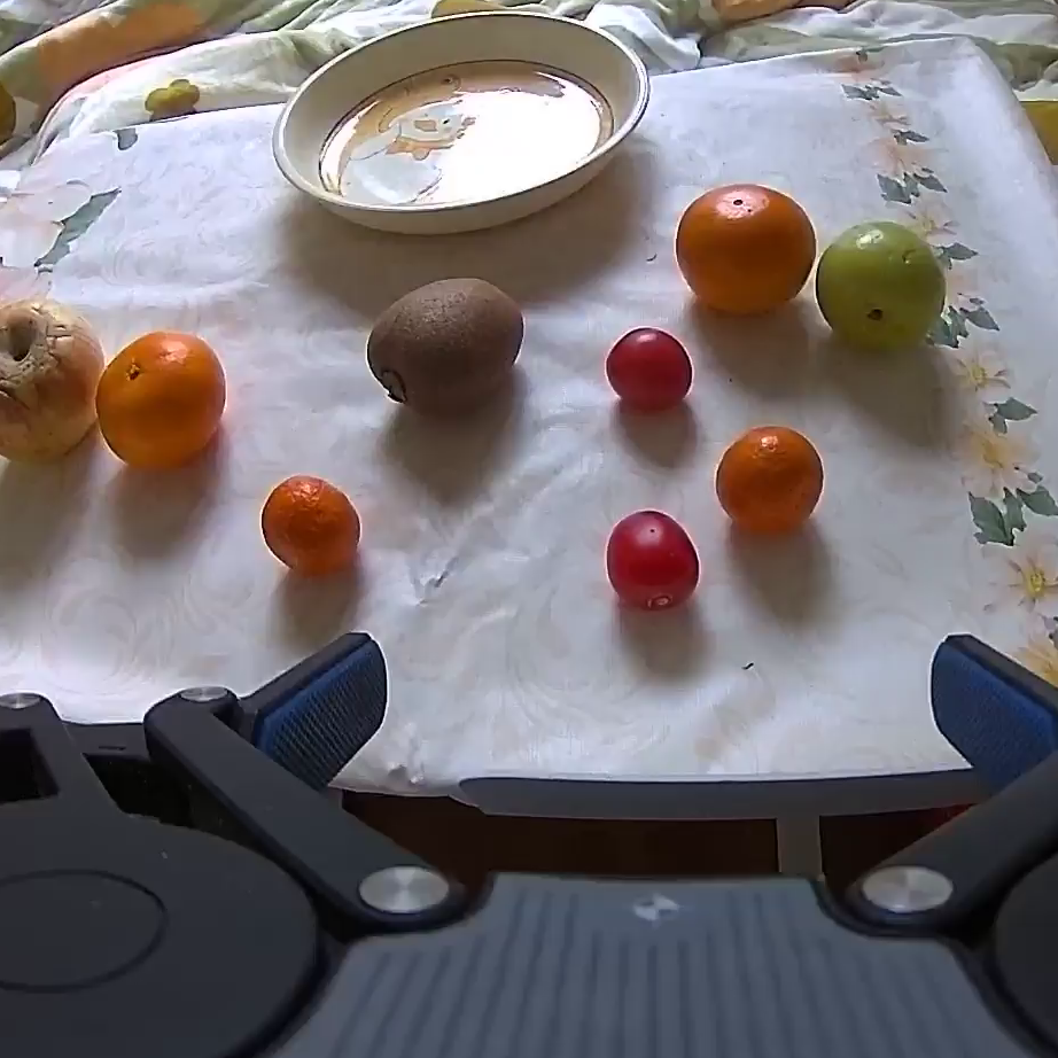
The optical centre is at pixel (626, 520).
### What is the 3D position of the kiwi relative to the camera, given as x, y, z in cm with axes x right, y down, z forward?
[-7.5, -3.3, 30.4]

